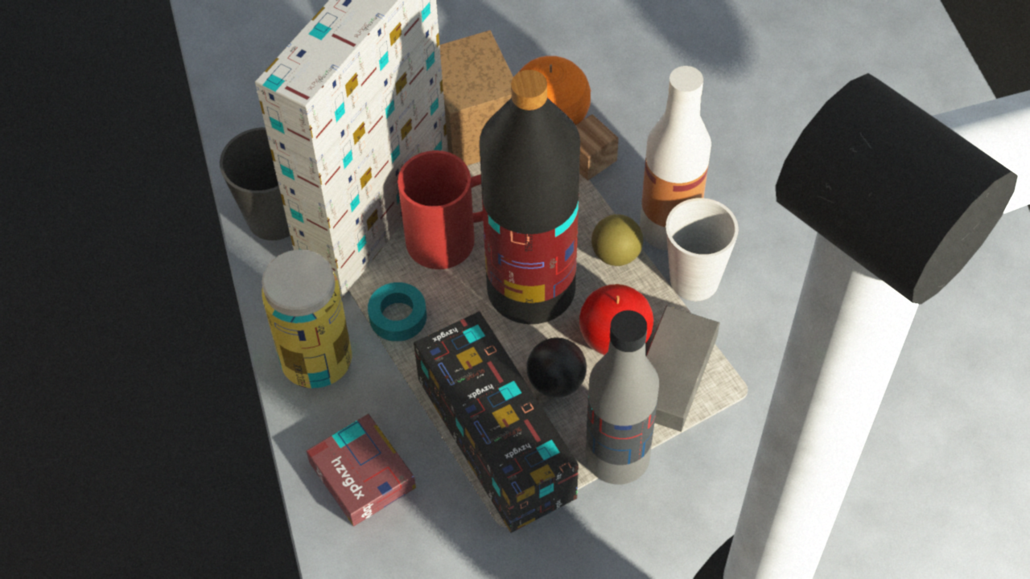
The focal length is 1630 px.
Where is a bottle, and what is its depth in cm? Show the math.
Pixel: (674, 156)
Endpoints: (646, 154), (708, 162)
Size in the image = √((708 - 646)² + (162 - 154)²) = 63 px
Actual size ≈ 5.9 cm
Depth = focal length × actual size / size in the image = 1630 × 5.9 / 63 = 152.7 cm
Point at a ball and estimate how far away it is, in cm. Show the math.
Pixel: (617, 240)
Endpoints: (594, 251), (640, 228)
Size in the image = √((640 - 594)² + (251 - 228)²) = 51 px
Actual size ≈ 5.0 cm
Depth = focal length × actual size / size in the image = 1630 × 5.0 / 51 = 159.8 cm
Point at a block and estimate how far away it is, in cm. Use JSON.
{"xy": [680, 362], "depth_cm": 152.5}
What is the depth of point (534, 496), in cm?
142.8
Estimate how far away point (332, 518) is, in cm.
147.9
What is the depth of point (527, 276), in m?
1.51
